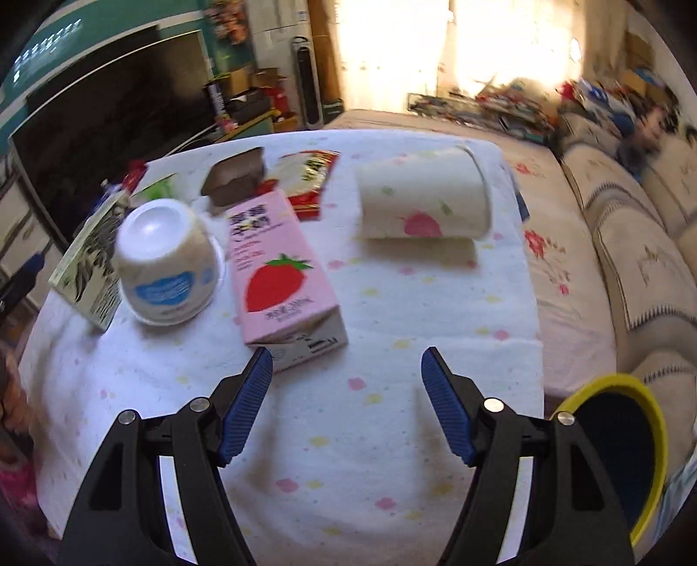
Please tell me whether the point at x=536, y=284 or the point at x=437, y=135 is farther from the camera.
the point at x=536, y=284
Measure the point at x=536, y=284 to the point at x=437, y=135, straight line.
0.756 meters
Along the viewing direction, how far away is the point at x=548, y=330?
0.647 meters
